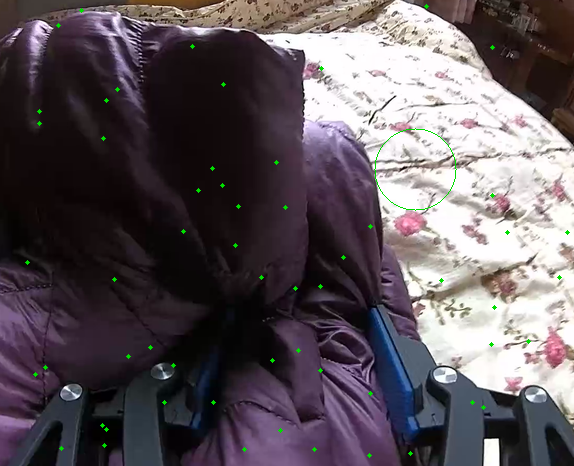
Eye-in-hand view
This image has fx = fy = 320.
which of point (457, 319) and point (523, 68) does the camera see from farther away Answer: point (523, 68)
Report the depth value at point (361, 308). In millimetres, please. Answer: 109
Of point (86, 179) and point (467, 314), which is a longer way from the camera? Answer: point (467, 314)
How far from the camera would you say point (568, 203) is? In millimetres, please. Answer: 216
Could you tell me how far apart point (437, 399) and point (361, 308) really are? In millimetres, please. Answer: 47
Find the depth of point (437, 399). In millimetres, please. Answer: 67
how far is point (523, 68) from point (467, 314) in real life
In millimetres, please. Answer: 1489
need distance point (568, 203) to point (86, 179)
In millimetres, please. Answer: 350
